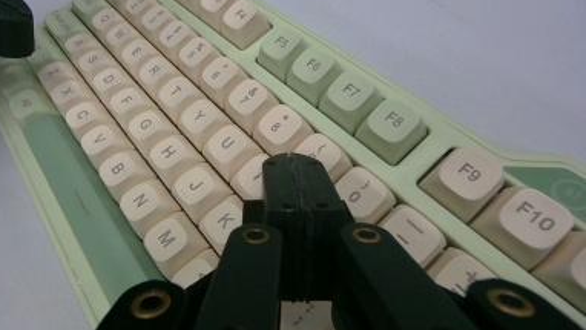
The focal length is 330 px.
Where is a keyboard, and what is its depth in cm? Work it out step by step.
Pixel: (175, 85)
Opposite edges: (11, 149), (508, 152)
Size in pixels = sqrt((508 - 11)^2 + (152 - 149)^2) = 497 px
Actual size ≈ 20.6 cm
Distance = focal length * actual size / size in pixels = 330 * 20.6 / 497 = 13.7 cm
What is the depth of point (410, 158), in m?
0.115
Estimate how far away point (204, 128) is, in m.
0.133
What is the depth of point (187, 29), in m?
0.159
